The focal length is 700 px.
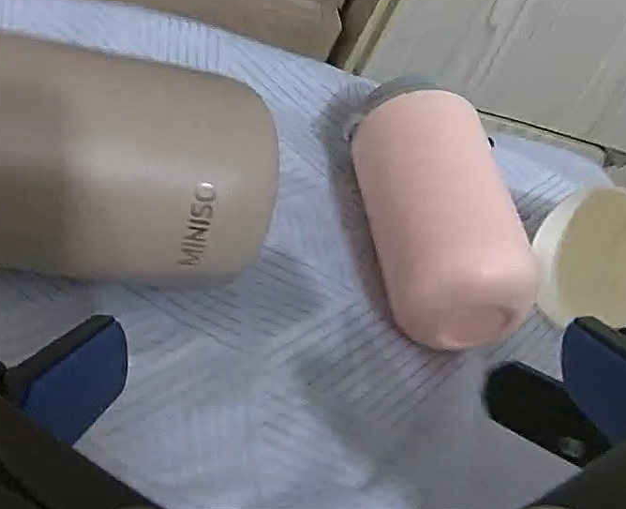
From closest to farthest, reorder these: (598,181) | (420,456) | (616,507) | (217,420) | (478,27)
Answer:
(616,507) < (217,420) < (420,456) < (598,181) < (478,27)

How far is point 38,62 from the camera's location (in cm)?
19.2

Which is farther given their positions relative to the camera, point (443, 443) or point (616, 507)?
point (443, 443)

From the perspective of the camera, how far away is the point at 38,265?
212 mm

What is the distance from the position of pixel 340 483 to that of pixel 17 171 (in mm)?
144

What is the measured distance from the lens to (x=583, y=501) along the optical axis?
66 mm

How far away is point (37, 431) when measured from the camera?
8.0 cm

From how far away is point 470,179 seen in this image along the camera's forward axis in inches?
10.79

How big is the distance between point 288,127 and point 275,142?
4.20 inches

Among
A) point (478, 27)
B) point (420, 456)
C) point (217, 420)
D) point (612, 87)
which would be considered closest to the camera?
point (217, 420)

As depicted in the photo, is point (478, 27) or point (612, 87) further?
point (612, 87)

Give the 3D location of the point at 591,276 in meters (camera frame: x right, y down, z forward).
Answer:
(0.134, 0.013, 0.318)

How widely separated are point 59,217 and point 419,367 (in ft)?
0.499

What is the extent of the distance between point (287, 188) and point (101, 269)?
0.114 m

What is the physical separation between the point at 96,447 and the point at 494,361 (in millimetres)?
170

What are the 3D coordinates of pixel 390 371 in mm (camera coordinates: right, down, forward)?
(30, 46, 270)

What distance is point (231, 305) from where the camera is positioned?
0.259m

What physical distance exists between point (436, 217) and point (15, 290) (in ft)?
0.513

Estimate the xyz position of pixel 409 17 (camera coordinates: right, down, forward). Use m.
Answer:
(0.087, -0.212, 0.597)

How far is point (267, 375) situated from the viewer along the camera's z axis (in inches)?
9.70

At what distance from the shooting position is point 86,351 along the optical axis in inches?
5.06

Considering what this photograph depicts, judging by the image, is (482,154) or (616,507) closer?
(616,507)

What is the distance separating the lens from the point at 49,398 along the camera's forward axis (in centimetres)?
11.3
